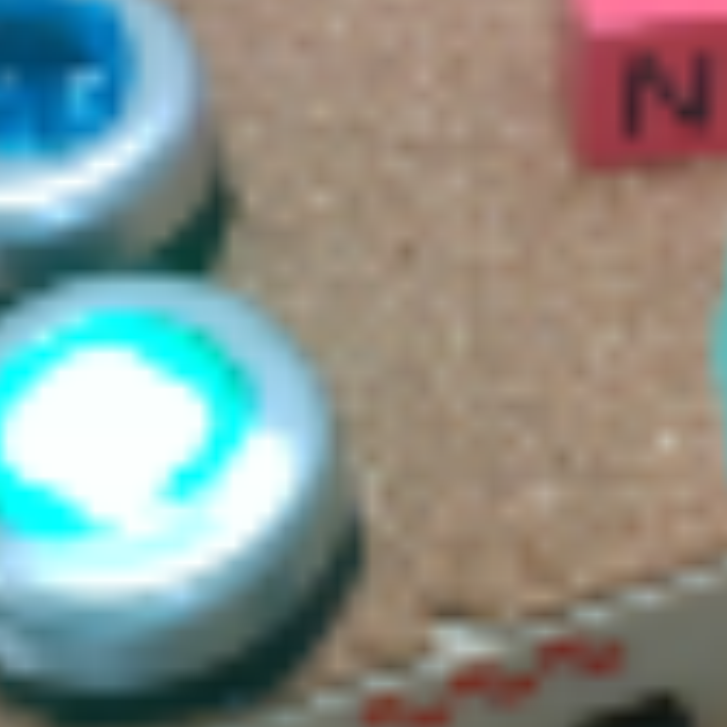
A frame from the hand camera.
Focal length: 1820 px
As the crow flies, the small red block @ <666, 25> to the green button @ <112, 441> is 130 mm.
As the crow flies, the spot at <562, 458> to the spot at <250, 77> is 115 mm.
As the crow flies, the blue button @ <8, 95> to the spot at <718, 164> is 137 mm.
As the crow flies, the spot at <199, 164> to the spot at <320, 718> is 101 mm.
